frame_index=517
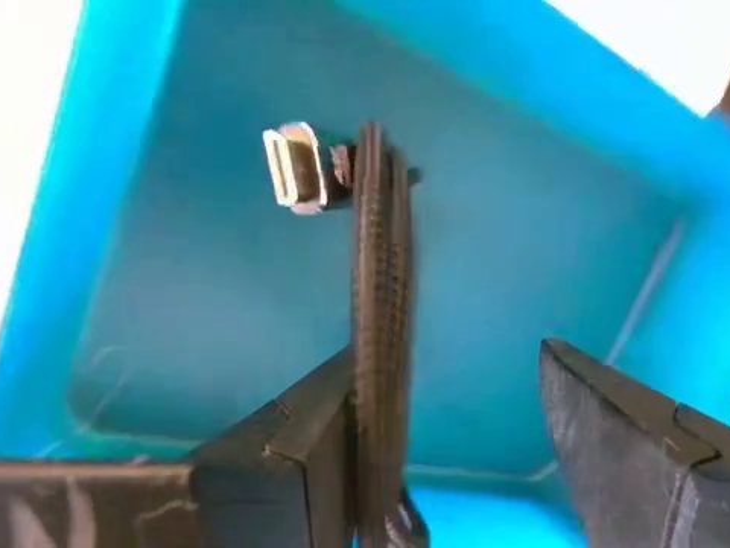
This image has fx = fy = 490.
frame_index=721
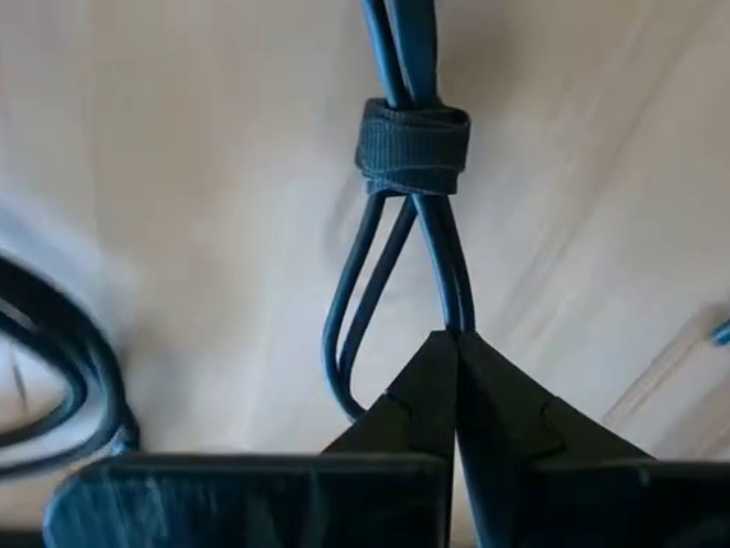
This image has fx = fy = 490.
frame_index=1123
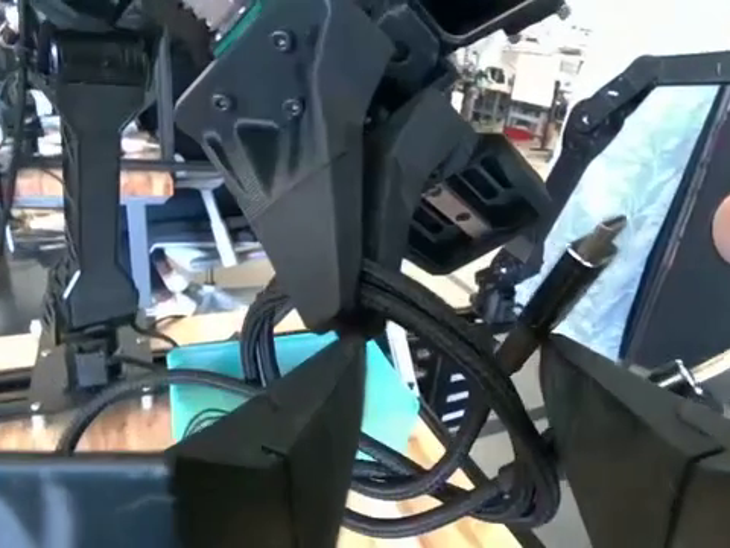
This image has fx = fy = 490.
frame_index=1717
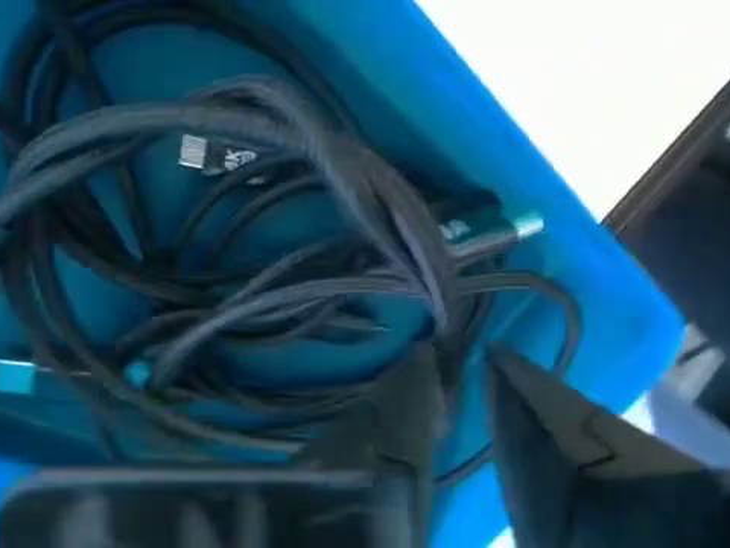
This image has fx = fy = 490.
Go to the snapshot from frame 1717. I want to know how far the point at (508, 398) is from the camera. About 7.5 cm from the camera.
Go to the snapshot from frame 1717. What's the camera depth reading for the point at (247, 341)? The depth is 16.4 cm.
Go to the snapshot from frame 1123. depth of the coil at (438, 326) Around 11.0 cm.
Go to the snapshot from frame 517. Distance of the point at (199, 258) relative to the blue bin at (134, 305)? I'd say 2.7 cm.
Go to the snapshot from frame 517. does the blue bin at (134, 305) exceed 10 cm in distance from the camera Yes.
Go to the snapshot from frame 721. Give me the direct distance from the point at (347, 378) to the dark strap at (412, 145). 7.3 cm or so.
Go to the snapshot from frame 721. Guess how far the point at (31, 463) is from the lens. The depth is 17.9 cm.
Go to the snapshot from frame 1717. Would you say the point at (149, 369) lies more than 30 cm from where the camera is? No.
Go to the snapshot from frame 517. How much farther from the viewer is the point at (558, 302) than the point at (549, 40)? Just about 9.0 cm.
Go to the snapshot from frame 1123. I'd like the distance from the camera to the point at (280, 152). About 12.6 cm from the camera.
